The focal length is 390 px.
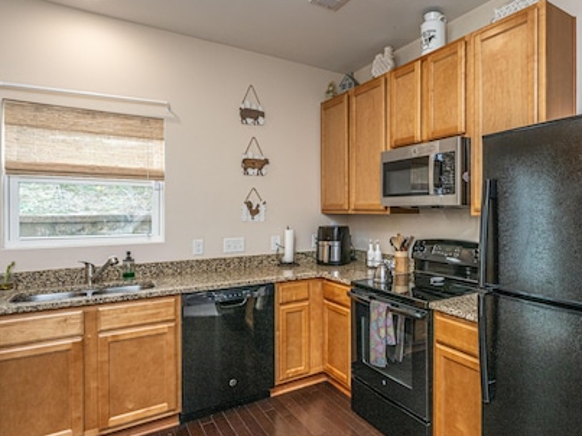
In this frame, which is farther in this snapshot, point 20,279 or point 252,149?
point 252,149

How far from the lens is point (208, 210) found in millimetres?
3363

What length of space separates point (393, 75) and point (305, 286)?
172 centimetres

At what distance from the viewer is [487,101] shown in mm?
2091

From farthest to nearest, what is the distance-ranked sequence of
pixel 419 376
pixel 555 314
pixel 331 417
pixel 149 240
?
pixel 149 240, pixel 331 417, pixel 419 376, pixel 555 314

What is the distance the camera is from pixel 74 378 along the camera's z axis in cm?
246

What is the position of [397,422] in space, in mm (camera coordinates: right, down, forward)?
(643, 1219, 2224)

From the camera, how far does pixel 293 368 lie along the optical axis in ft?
10.0

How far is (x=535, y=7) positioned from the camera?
71.7 inches

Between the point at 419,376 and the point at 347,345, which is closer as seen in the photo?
the point at 419,376

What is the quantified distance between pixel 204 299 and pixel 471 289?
5.75 feet

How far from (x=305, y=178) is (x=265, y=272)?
103cm

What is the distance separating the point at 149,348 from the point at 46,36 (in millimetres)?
2135

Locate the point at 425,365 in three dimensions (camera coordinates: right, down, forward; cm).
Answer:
(74, 81, 203)

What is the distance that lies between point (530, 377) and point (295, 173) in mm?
2750

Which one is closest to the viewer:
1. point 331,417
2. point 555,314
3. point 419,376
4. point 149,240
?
point 555,314

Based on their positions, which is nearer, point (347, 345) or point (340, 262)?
point (347, 345)

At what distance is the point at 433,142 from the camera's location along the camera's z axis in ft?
7.81

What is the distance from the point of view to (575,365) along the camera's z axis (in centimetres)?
112

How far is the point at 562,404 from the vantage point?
1.16 meters

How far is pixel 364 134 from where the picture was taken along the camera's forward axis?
315cm

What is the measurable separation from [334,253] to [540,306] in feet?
7.52

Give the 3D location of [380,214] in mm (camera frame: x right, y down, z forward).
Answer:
(766, -28, 3212)
